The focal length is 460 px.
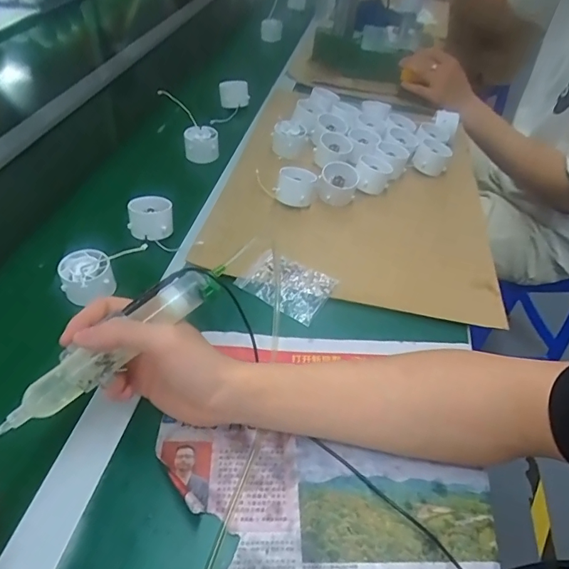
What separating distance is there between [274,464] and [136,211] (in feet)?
1.08

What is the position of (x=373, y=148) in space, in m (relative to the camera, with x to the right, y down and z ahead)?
(0.132, -0.200, 0.676)

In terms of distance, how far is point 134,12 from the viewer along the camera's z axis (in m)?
1.88

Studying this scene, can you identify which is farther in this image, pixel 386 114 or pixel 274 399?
pixel 386 114

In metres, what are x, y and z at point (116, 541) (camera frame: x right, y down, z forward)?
(-0.116, 0.178, 0.318)

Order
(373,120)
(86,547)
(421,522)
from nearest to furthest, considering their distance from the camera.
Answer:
(86,547), (421,522), (373,120)

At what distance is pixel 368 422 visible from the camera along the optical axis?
0.35 meters

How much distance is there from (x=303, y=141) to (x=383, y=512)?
1.715 ft

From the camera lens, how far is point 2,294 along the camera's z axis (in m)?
0.48

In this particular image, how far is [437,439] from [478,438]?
3.2 cm

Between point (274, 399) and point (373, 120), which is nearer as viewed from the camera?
point (274, 399)

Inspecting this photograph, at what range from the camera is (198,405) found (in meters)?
0.35

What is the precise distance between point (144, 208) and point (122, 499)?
0.33 m

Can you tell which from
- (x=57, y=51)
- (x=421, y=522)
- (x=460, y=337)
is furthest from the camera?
(x=57, y=51)

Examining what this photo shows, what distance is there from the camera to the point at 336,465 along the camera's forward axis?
1.223 feet

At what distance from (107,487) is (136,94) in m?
1.30

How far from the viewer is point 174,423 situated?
14.96 inches

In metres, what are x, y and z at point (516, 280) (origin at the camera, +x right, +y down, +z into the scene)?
(0.511, -0.009, 1.011)

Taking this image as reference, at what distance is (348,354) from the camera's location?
17.84 inches

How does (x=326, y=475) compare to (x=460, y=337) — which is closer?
(x=326, y=475)

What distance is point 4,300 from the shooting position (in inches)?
18.93

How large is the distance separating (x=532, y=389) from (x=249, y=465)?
8.95 inches

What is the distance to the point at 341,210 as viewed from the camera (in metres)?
0.64
